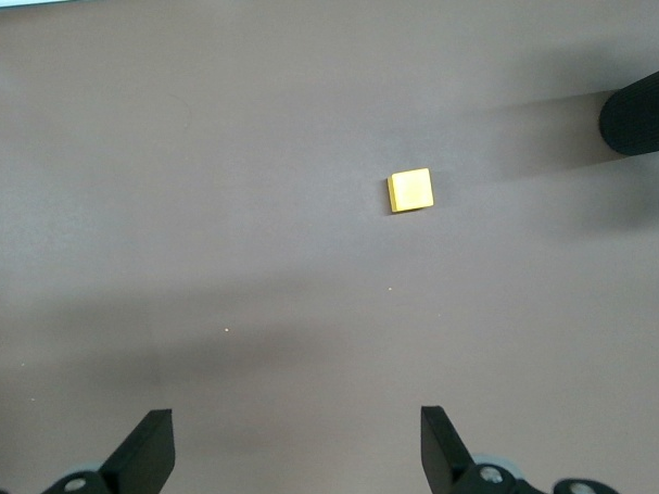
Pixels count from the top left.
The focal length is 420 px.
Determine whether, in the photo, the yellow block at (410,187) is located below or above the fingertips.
Above.
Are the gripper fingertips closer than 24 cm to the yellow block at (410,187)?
No.
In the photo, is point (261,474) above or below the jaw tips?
Below.
